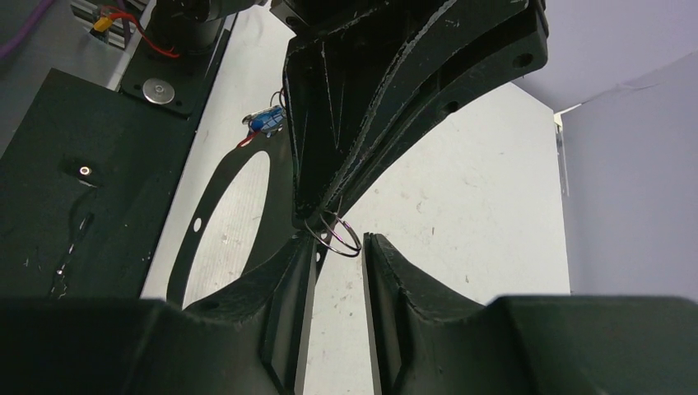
Which one is more in the foreground, the spot at pixel (x=31, y=269) or the spot at pixel (x=243, y=299)?
spot at pixel (x=243, y=299)
Which one is more in the foreground, the spot at pixel (x=44, y=195) or the spot at pixel (x=259, y=298)?
spot at pixel (x=259, y=298)
Which one is more in the foreground, the spot at pixel (x=619, y=214) or the spot at pixel (x=85, y=230)?
spot at pixel (x=85, y=230)
What's the depth to the spot at pixel (x=267, y=376), in inches? Round it. Digits only.
3
Distance of the spot at pixel (x=44, y=195) relative to the spot at pixel (x=243, y=299), in inches? Round it. Digits only.
13
What is the Euclidean distance between the spot at pixel (x=31, y=269) and the spot at pixel (x=267, y=376), in inches? Round it. Digits only.
13
